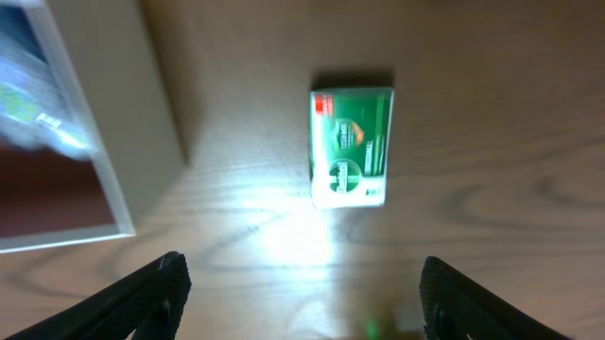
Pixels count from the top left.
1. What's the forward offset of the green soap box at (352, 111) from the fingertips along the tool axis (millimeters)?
130 mm
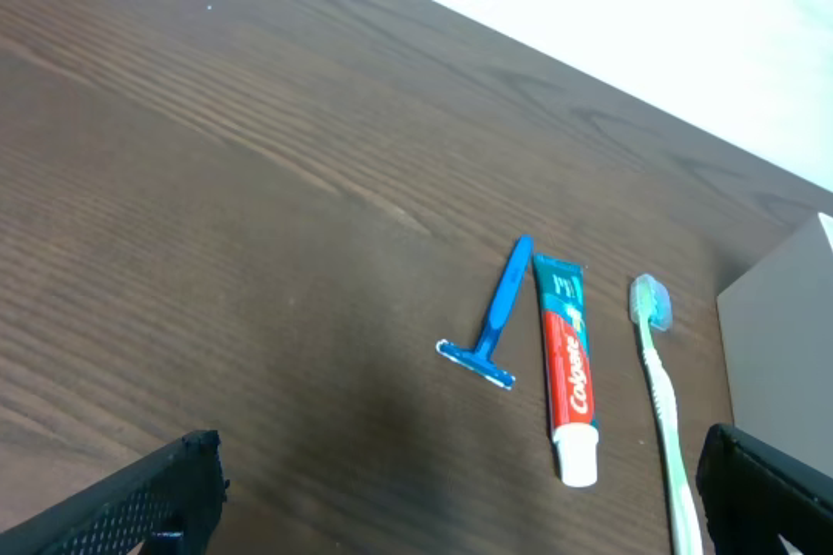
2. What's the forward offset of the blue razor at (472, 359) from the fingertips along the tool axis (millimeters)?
145 mm
